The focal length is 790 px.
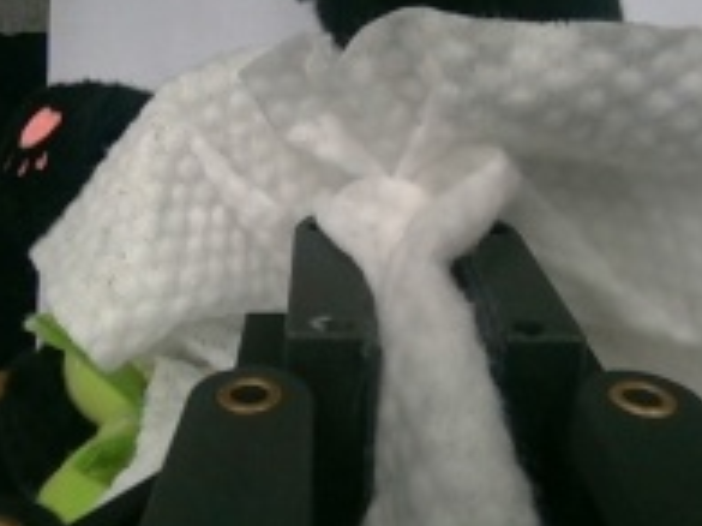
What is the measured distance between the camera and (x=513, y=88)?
8.7cm

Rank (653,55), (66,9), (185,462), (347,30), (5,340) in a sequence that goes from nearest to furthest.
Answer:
(185,462)
(653,55)
(347,30)
(66,9)
(5,340)

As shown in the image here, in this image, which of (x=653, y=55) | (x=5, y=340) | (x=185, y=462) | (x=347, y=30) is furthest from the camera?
(x=5, y=340)

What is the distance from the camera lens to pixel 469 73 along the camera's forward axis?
0.088 m

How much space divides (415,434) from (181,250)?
4.2cm

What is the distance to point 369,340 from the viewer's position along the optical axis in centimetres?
7.7

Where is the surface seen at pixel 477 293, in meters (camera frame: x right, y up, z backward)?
(0.014, -0.003, -0.086)

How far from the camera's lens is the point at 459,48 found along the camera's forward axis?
88 mm

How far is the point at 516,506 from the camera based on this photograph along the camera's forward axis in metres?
0.074

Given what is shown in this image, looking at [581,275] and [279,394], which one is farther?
[581,275]

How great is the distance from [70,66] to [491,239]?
23.1 cm

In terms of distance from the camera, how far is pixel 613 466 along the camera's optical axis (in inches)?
2.44

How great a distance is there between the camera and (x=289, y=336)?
7.5 centimetres

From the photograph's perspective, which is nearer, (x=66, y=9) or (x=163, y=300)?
(x=163, y=300)

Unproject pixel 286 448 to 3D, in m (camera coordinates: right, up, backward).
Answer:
(-0.005, -0.015, -0.063)

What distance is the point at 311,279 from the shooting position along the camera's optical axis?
0.086 metres

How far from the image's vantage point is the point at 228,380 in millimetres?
73

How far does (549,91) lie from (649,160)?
0.015m

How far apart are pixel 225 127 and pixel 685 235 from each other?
0.195ft

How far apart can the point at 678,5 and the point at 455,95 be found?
0.250 metres

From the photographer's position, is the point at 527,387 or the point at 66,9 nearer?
the point at 527,387

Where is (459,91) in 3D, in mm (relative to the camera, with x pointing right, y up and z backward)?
(12, 20, -90)
